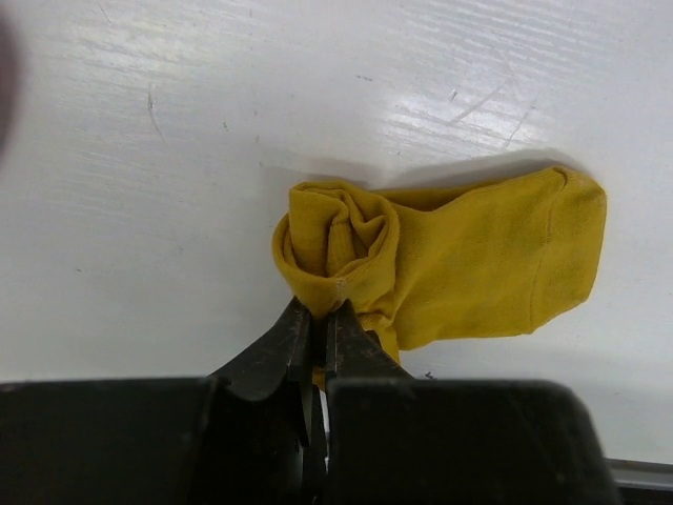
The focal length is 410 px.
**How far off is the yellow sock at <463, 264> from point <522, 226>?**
2.7 centimeters.

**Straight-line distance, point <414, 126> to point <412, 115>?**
0.4 centimeters.

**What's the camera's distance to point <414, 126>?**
13.0 centimeters.

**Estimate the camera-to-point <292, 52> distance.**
11.5 centimeters.

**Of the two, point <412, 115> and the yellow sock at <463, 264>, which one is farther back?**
The yellow sock at <463, 264>.

